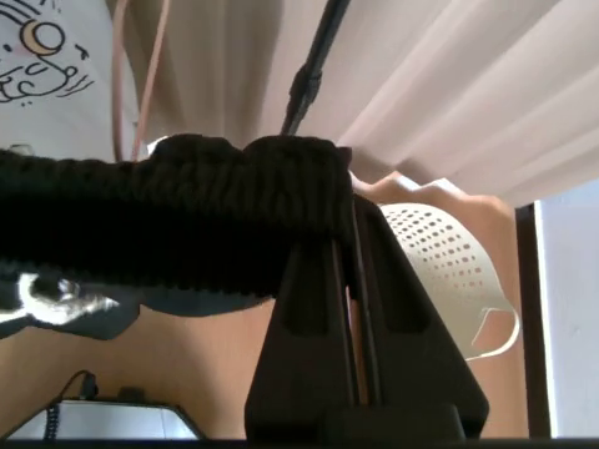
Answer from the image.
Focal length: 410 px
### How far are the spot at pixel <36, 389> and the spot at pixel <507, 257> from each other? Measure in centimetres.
151.7

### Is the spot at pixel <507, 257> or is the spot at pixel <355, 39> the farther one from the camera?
spot at pixel <507, 257>

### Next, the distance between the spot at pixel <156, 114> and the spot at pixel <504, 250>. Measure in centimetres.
124.2

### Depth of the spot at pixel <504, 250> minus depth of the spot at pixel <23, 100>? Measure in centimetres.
85.8

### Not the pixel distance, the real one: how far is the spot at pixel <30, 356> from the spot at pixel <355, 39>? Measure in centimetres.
111.6

